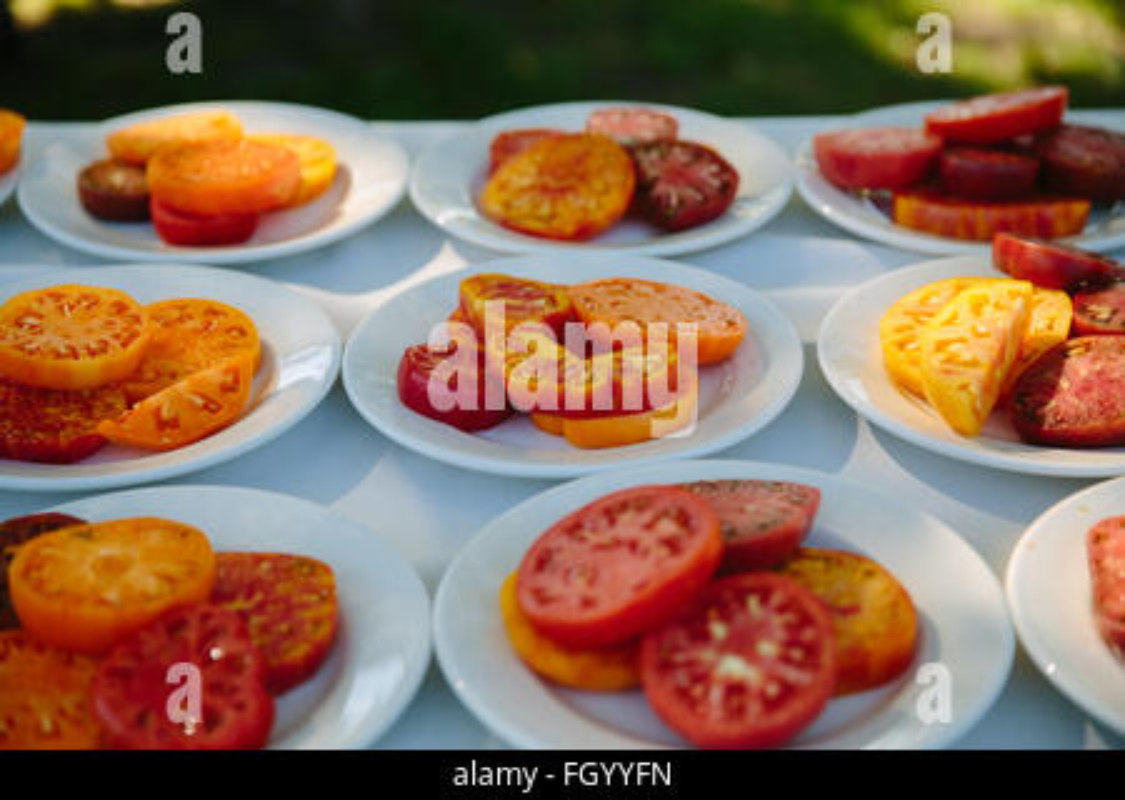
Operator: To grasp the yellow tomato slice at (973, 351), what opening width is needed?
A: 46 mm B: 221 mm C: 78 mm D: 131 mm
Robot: A
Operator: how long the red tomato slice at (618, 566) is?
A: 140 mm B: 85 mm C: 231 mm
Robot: B
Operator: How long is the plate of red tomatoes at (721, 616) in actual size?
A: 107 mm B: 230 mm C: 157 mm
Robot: B
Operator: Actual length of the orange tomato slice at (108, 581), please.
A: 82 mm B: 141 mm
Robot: A
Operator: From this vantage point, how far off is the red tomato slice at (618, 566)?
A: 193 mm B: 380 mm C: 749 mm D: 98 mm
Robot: C
